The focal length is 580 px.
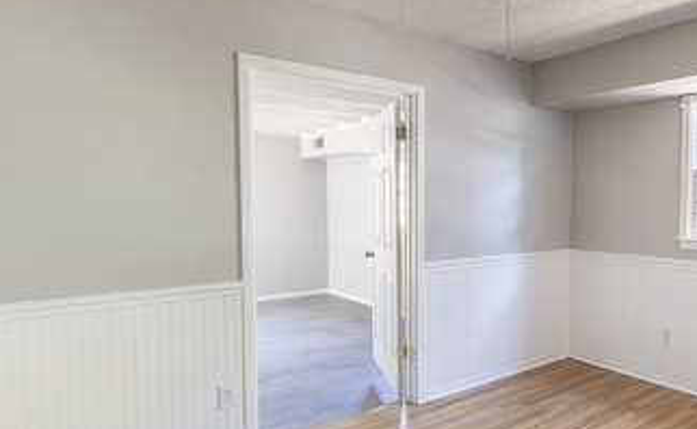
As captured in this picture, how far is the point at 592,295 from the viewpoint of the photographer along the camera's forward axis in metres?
4.49

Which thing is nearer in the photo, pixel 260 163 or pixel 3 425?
pixel 3 425

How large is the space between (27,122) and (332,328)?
13.8ft

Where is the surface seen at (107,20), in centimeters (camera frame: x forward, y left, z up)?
(290, 101, 81)

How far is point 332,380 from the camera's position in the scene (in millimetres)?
4467

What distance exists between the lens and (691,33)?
10.8 ft

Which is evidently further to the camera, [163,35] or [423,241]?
[423,241]

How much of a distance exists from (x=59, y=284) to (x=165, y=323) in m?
0.47

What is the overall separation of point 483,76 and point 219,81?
1.95 meters

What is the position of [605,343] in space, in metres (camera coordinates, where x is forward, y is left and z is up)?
(4.36, -2.10, -1.05)

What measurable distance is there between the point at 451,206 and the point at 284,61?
4.79 ft

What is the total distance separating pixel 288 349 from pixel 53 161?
3.20 m

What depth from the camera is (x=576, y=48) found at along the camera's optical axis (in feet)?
13.2

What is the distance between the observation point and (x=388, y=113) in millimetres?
4105

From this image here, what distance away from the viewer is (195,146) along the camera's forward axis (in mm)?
3078

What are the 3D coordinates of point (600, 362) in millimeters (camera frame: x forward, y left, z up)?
(4381, -2079, -1216)

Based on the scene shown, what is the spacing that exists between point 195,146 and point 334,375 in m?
2.29

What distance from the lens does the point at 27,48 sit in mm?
2725

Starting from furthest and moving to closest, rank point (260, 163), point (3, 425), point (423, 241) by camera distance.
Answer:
point (260, 163), point (423, 241), point (3, 425)

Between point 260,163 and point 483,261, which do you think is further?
point 260,163

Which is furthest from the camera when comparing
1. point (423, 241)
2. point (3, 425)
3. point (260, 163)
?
point (260, 163)

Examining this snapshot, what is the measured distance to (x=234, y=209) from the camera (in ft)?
10.4

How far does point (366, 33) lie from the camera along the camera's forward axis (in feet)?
11.9
